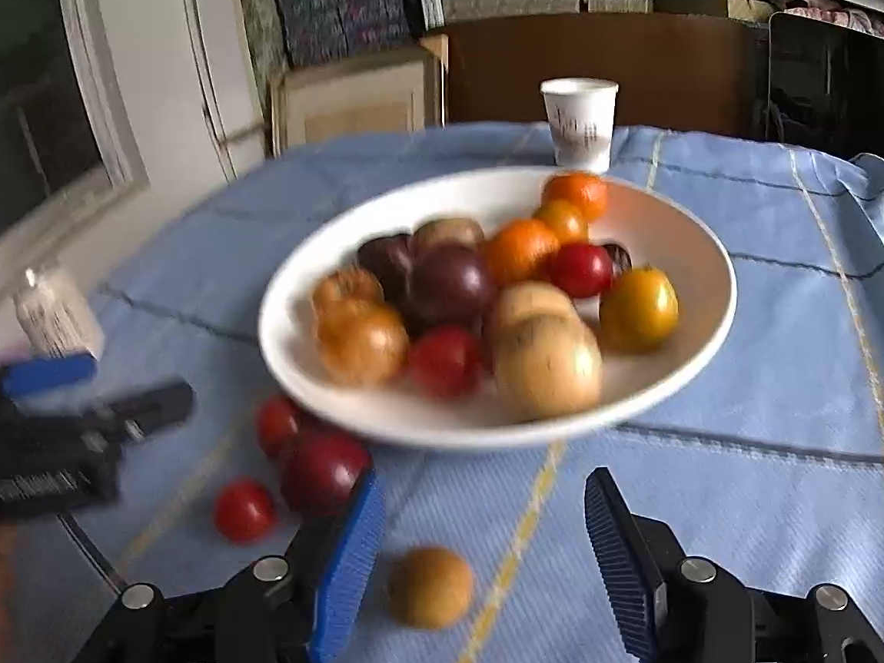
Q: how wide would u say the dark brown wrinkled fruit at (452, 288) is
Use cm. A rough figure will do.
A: Approximately 4 centimeters
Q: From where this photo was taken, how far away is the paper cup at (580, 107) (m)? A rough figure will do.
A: Approximately 0.38 meters
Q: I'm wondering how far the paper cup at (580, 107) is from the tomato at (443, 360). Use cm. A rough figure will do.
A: Approximately 31 centimeters
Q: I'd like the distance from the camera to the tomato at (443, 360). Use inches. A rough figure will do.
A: Approximately 8 inches
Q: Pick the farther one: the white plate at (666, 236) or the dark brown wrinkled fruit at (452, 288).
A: The white plate
